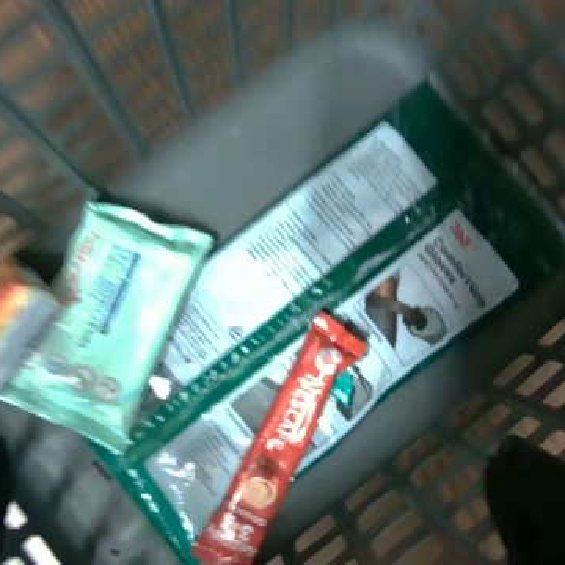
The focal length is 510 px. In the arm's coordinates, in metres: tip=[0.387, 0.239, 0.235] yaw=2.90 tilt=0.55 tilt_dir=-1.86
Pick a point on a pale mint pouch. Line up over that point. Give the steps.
Pale mint pouch: pixel (135, 258)
Spot straight below the gripper: (232, 375)
Offset right in the picture ≈ -0.055 m
Offset up in the picture ≈ 0.066 m
Picture right, in the arm's axes = (cos(yaw), sin(yaw)) = (cos(2.90), sin(2.90)) = (-0.971, 0.239)
Picture up, in the arm's axes = (-sin(yaw), cos(yaw)) = (-0.239, -0.971)
Move = offset right × picture right + offset up × picture up = -0.055 × (-0.971, 0.239) + 0.066 × (-0.239, -0.971) = (0.038, -0.077) m
New position = tip + move = (0.387, 0.239) + (0.038, -0.077) = (0.425, 0.162) m
Distance to move = √(0.038² + (-0.077)²) = 0.086 m
Lined up to begin with (within 0.02 m)? 0.086 ≥ 0.02, so no
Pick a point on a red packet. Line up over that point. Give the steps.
Red packet: pixel (229, 542)
Spot straight below the gripper: (232, 375)
Offset right in the picture ≈ 0.000 m
Offset up in the picture ≈ -0.093 m
Picture right, in the arm's axes = (cos(yaw), sin(yaw)) = (cos(2.90), sin(2.90)) = (-0.971, 0.239)
Picture up, in the arm's axes = (-sin(yaw), cos(yaw)) = (-0.239, -0.971)
Move = offset right × picture right + offset up × picture up = 0.000 × (-0.971, 0.239) + (-0.093) × (-0.239, -0.971) = (0.022, 0.090) m
New position = tip + move = (0.387, 0.239) + (0.022, 0.090) = (0.409, 0.329) m
Distance to move = √(0.022² + 0.090²) = 0.093 m
Lined up to begin with (within 0.02 m)? 0.093 ≥ 0.02, so no
